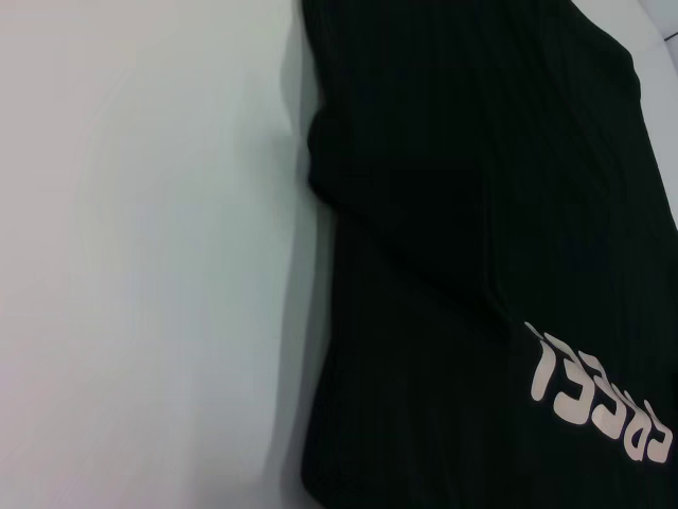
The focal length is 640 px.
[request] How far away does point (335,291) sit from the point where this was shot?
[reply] 25 centimetres
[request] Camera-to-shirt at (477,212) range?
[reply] 24 centimetres
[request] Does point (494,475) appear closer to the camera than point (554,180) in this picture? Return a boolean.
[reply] true
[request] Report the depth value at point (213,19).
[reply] 26 centimetres
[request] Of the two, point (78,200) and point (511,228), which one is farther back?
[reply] point (511,228)
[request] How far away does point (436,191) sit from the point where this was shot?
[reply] 25 centimetres
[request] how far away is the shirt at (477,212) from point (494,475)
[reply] 11 centimetres
